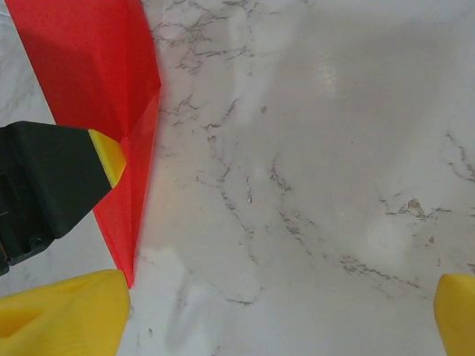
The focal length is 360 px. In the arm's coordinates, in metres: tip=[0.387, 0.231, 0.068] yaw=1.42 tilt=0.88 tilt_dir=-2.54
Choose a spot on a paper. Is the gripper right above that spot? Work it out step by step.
Paper: pixel (91, 52)
Going straight down, the gripper lands at: (372, 268)
Offset right in the image ≈ -0.179 m
Offset up in the image ≈ 0.127 m
Image right, in the arm's axes = (cos(yaw), sin(yaw)) = (cos(1.42), sin(1.42)) = (0.150, 0.989)
Image up, in the arm's axes = (-sin(yaw), cos(yaw)) = (-0.989, 0.150)
Move = offset right × image right + offset up × image up = -0.179 × (0.150, 0.989) + 0.127 × (-0.989, 0.150) = (-0.152, -0.158) m
Goal = tip + move = (0.387, 0.231) + (-0.152, -0.158) = (0.235, 0.073) m
Length of the move = √((-0.152)² + (-0.158)²) = 0.219 m
Lined up (within 0.02 m)? 0.219 ≥ 0.02, so no
